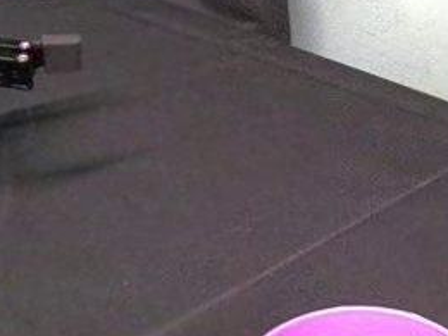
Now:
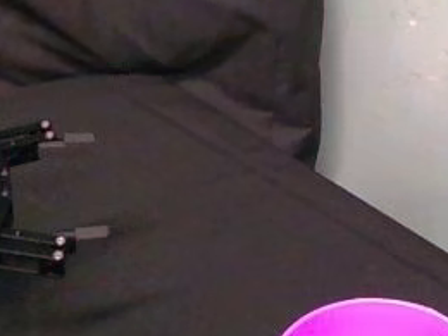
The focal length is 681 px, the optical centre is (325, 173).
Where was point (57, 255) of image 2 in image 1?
[22, 58]
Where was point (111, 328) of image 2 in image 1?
[92, 179]
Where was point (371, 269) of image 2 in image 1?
[375, 120]
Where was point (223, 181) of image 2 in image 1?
[208, 62]
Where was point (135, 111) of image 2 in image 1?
[109, 15]
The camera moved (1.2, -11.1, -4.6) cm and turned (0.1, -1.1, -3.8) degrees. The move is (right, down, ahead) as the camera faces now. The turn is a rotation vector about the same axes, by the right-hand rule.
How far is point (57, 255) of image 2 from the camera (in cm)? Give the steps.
Match in image 1: (22, 58)
Lens distortion: small
Without the rotation = (22, 58) rotated by (-0.1, 1.1, 3.8) degrees = (46, 41)
Parallax in y = 41 − 255 = -214 px
Pixels from centre = 41 − 173 = -132 px
Depth = (focal length × move down − pixels from centre × move ahead) ÷ parallax = (681 × (-11.1) − (-132) × (-4.6)) ÷ (-214) = (-7559.1 − 607.2) ÷ (-214) = -8166.3 ÷ (-214) = 38.2 cm
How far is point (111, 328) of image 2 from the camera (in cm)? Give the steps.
Match in image 1: (92, 179)
Lens distortion: small
Without the rotation = (92, 179) rotated by (-0.1, 1.1, 3.8) degrees = (107, 165)
Parallax in y = 165 − 328 = -163 px
Pixels from centre = 165 − 173 = -8 px
Depth = (focal length × move down − pixels from centre × move ahead) ÷ parallax = (681 × (-11.1) − (-8) × (-4.6)) ÷ (-163) = (-7559.1 − 36.8) ÷ (-163) = -7595.9 ÷ (-163) = 46.6 cm
